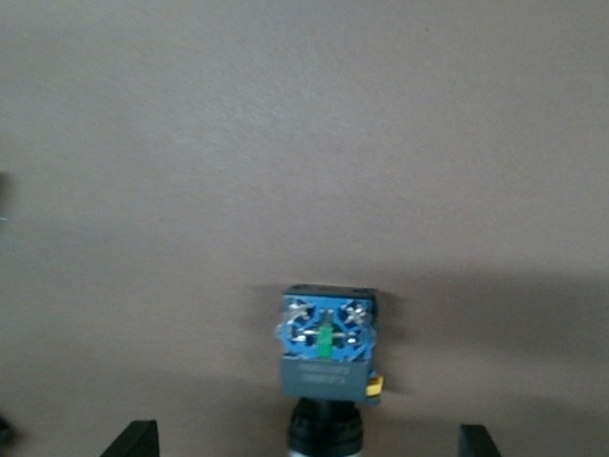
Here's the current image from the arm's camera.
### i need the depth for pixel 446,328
approx. 8 in

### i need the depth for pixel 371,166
approx. 8 in

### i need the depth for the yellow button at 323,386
approx. 7 in

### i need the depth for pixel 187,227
approx. 9 in

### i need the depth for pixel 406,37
approx. 8 in

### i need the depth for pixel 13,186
approx. 9 in

